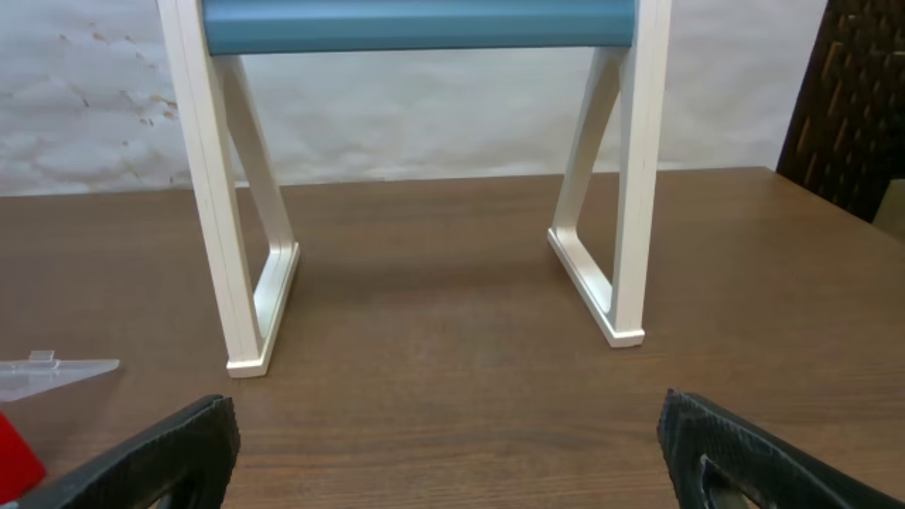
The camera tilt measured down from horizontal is 33 deg.
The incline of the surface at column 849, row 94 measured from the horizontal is 85 deg.
